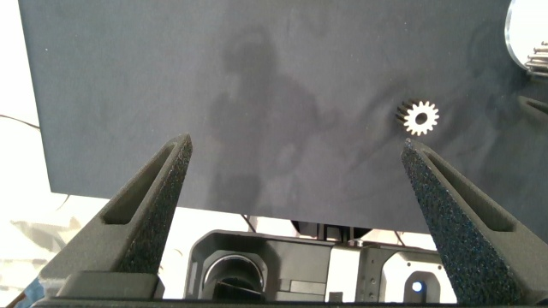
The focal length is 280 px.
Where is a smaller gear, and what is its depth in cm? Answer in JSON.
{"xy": [417, 115], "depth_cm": 33.8}
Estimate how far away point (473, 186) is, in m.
0.09
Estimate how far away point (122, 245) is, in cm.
6.9
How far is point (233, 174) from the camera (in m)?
0.37
